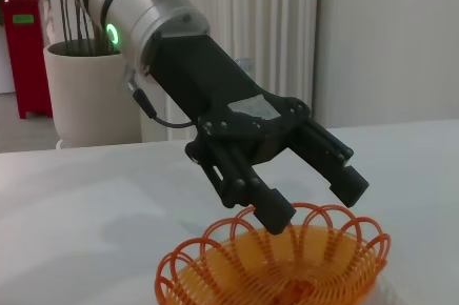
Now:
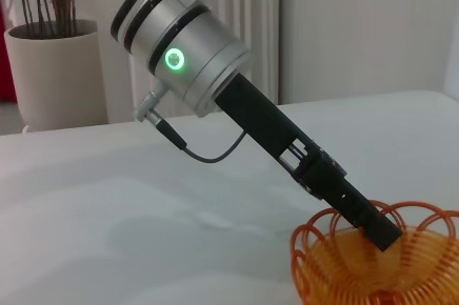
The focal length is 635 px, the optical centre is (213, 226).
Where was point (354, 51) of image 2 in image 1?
[390, 77]
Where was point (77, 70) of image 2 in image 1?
[112, 88]
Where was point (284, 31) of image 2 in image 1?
[320, 55]
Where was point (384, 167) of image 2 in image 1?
[422, 194]
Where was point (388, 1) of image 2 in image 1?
[427, 30]
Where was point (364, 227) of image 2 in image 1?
moved
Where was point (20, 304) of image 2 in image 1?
out of view
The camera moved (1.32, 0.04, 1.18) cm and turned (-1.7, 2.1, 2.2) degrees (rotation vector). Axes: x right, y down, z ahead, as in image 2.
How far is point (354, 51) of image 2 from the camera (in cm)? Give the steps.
Same point in image 1: (390, 77)
Lens distortion: small
Corrected for the turn = (390, 77) rotated by (1.7, -2.1, -2.2) degrees = (360, 52)
Disparity in x = 360 − 354 = 6 px, too small to triangulate
Depth by eye ≈ 107.8 cm
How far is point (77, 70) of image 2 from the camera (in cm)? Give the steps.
Same point in image 1: (112, 88)
Lens distortion: small
Corrected for the turn = (112, 88) rotated by (1.7, -2.1, -2.2) degrees = (82, 72)
Disparity in x = 82 − 77 = 5 px, too small to triangulate
Depth by eye ≈ 223.0 cm
